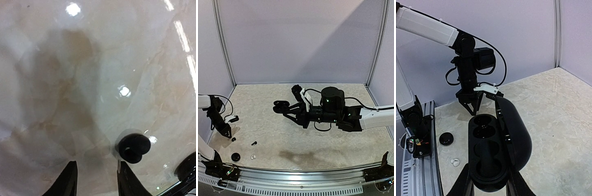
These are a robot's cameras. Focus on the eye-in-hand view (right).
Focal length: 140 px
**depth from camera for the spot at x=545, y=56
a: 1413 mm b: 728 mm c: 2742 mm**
b

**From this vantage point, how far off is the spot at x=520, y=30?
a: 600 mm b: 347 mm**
a

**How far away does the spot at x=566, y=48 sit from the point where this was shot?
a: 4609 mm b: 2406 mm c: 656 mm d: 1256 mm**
c

